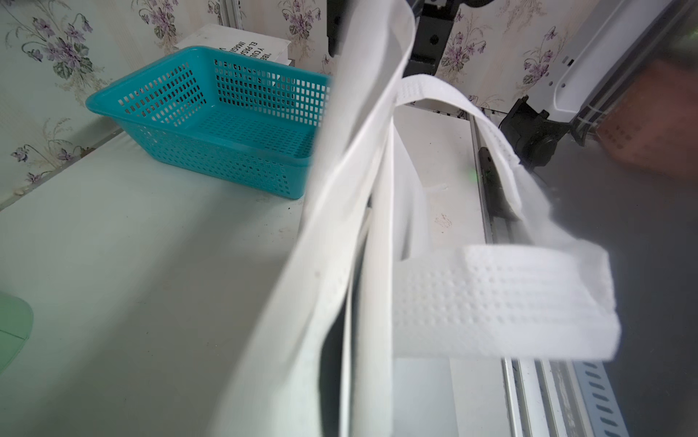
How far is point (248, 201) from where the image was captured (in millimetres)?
405

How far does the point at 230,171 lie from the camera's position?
39.5 cm

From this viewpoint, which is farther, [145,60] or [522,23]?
[522,23]

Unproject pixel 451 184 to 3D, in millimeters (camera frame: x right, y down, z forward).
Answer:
(218, -59, 498)

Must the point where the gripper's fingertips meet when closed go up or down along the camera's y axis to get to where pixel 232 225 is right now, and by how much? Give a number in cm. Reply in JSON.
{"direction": "up", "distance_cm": 3.7}

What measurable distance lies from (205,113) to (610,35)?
0.676 meters

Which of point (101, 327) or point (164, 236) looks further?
point (164, 236)

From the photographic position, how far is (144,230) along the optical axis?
35.1 centimetres

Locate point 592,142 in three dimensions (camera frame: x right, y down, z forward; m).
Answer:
(0.686, -0.189, 0.676)

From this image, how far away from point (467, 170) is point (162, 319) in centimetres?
57.8

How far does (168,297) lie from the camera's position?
300mm

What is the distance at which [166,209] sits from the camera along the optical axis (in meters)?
0.377

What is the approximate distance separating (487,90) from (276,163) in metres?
0.679

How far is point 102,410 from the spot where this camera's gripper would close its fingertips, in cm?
29.5

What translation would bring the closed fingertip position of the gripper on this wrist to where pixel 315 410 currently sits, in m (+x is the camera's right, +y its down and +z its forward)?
(-0.007, -0.011, -0.042)

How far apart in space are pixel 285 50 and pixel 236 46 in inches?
4.42

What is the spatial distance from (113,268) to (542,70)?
3.207 ft

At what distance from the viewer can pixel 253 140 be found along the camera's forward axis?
504 mm

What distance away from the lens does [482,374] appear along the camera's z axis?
0.966ft

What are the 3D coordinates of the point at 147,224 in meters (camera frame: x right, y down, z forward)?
(-0.288, 0.012, 0.358)

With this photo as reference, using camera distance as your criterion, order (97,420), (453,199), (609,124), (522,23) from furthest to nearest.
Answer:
(609,124) → (522,23) → (453,199) → (97,420)

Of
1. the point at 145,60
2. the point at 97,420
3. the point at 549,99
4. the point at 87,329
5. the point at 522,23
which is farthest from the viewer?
the point at 522,23

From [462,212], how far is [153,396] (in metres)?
0.491

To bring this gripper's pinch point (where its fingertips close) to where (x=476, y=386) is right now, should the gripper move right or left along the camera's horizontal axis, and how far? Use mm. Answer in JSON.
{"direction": "right", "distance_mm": 154}

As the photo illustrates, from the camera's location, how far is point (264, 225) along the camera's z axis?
1.249 ft

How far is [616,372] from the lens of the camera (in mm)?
313
